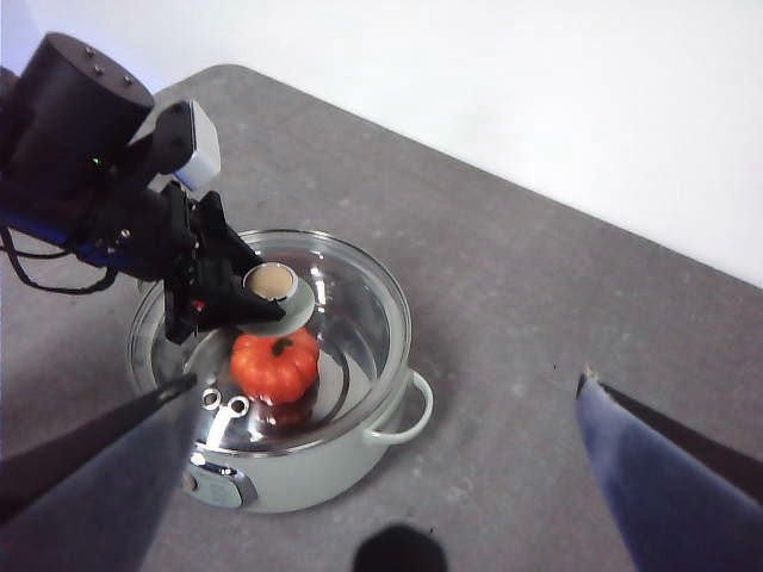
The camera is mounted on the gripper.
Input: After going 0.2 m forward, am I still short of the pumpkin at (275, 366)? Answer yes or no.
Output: Yes.
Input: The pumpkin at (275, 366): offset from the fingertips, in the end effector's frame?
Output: Move 4.0 in left, 6.6 in down and 11.8 in forward.
